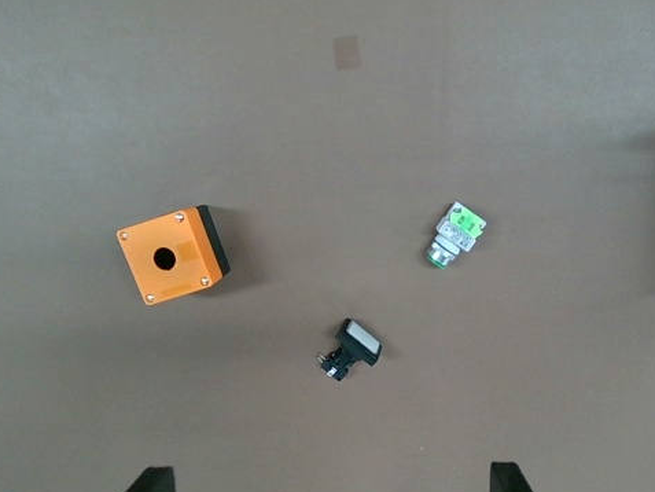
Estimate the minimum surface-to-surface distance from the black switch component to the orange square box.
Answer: around 12.7 cm
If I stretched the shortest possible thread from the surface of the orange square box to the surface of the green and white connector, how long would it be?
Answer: around 20.1 cm
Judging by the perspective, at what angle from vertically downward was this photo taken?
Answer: around 12 deg
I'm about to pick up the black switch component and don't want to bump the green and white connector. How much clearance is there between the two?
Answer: around 10.0 cm
